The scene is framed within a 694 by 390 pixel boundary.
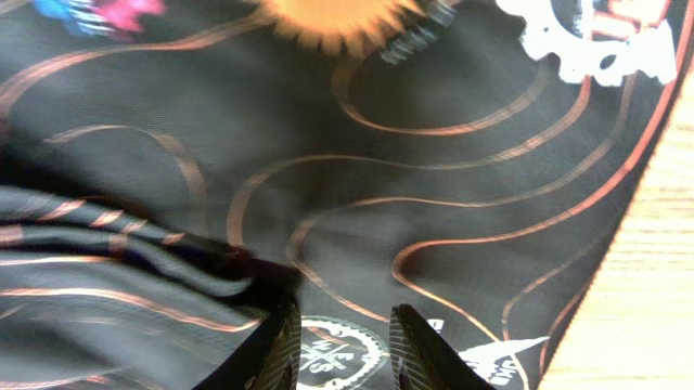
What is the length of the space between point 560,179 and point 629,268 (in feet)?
0.206

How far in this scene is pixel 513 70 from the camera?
82 mm

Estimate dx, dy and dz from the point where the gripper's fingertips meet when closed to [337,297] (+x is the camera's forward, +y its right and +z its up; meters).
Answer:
(0.015, -0.002, 0.002)

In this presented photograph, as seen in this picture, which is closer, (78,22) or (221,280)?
(78,22)

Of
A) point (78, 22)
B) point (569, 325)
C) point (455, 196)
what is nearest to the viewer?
point (78, 22)

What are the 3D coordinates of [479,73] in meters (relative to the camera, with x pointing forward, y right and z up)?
(0.082, 0.032, 0.028)

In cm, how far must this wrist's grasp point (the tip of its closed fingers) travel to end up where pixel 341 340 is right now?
2.9

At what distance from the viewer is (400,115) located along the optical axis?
0.086 m

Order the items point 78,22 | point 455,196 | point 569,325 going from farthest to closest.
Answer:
point 569,325 → point 455,196 → point 78,22

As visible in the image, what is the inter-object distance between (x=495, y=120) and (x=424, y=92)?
0.020 meters

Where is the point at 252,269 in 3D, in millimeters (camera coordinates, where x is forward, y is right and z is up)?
(106, -28, -23)

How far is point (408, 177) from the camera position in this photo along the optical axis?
95 millimetres

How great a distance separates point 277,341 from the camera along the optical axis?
7.6cm

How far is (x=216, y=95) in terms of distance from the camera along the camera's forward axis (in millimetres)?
83

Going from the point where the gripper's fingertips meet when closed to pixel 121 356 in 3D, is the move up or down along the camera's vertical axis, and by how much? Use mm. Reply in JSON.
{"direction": "down", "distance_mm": 19}

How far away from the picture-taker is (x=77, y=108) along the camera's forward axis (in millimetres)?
83

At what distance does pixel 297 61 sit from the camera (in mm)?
80

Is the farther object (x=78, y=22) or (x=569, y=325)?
(x=569, y=325)

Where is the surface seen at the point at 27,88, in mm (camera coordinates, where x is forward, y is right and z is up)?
(79, -72, 24)

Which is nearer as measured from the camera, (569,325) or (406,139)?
(406,139)

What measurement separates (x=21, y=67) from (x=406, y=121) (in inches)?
3.46

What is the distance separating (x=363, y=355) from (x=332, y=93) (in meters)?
0.092

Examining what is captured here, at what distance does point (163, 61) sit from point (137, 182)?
3.3 centimetres

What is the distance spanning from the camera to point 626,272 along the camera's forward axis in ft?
0.422

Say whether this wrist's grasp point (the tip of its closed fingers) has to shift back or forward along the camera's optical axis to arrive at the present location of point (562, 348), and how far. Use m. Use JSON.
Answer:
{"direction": "forward", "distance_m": 0.053}

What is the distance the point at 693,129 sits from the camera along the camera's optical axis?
103 mm
